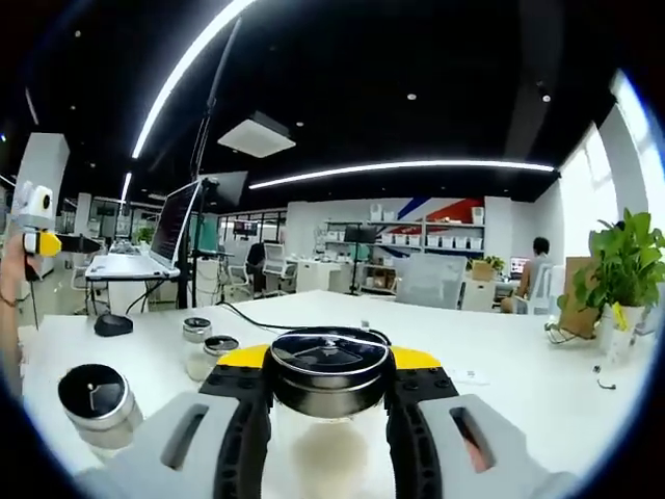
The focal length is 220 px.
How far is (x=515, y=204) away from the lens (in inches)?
133.26

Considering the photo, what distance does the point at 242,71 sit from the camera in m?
1.642

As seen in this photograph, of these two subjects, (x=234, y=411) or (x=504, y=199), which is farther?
(x=504, y=199)

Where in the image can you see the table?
(521,386)

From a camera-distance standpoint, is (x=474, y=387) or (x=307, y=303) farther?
(x=307, y=303)

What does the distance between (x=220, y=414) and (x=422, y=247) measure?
4895mm

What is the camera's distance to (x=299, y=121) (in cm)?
274.1

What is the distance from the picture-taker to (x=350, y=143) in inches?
132.51

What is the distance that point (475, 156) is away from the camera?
9.728 feet

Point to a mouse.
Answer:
(111, 324)

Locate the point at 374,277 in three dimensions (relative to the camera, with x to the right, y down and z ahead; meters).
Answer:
(1.055, 0.662, 5.146)

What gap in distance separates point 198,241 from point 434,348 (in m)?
1.729

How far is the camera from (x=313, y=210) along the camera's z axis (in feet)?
17.224

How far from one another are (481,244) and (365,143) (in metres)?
3.082

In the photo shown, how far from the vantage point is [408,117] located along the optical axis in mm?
2427

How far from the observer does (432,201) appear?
4.640 meters

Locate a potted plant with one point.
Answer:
(623,272)

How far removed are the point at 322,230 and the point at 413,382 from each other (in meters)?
5.193

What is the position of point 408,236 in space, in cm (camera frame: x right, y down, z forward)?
(178.4, -29.2, 477.0)

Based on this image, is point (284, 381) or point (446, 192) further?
point (446, 192)

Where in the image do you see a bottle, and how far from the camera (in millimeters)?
(330, 411), 79 millimeters
